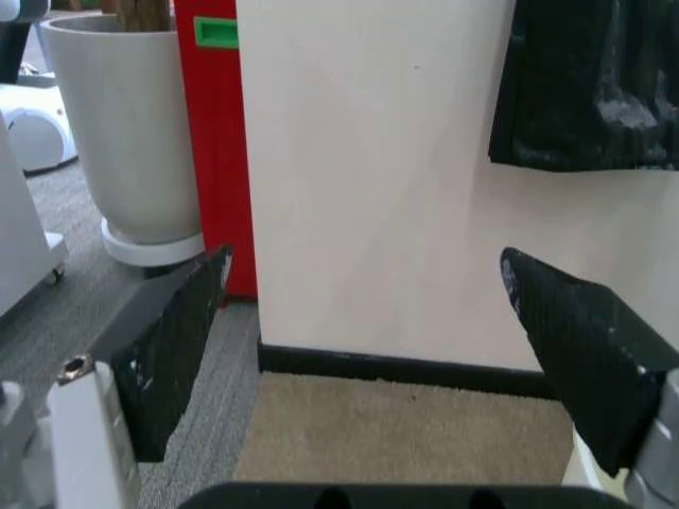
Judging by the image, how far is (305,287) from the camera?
2.261 feet

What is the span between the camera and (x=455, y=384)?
0.743m

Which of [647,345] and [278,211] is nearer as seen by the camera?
[647,345]

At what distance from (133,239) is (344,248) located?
0.615 meters

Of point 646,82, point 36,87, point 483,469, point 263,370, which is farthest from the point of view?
point 36,87

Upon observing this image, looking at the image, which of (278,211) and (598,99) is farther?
(278,211)

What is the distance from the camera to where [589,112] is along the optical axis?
1.544 feet

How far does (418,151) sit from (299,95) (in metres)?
0.204

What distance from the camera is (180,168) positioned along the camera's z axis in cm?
84.0

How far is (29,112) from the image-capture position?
1394 millimetres

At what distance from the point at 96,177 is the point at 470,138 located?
2.761ft

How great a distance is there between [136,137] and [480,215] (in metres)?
0.740

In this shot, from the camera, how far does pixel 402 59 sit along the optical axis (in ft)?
1.699

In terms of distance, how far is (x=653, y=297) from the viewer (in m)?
0.627

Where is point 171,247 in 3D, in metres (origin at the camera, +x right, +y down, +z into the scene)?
(-0.443, -0.015, 0.926)

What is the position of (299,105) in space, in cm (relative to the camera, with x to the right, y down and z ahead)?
(-5.8, -18.1, 55.7)

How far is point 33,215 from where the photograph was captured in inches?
33.36

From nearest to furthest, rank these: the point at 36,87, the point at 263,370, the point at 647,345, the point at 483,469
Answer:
the point at 647,345 < the point at 483,469 < the point at 263,370 < the point at 36,87

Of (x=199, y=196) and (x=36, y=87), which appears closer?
(x=199, y=196)

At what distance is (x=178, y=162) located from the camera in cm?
83.1

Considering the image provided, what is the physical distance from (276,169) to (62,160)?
144.4 cm

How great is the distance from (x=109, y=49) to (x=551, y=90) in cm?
80.8

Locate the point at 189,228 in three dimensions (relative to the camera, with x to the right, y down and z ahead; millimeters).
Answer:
(-395, -53, 929)
